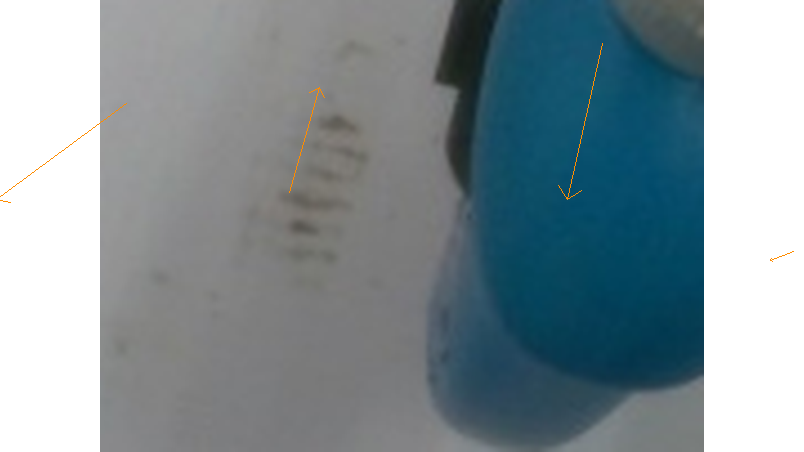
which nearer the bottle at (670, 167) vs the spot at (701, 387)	the bottle at (670, 167)
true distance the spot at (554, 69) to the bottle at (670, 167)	20 mm
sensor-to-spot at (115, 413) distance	366 mm
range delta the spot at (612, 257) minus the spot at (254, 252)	-253 mm
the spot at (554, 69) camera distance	133 mm
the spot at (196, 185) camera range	392 mm
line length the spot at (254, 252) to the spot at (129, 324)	58 mm
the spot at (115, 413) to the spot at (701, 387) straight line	226 mm
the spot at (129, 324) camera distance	376 mm
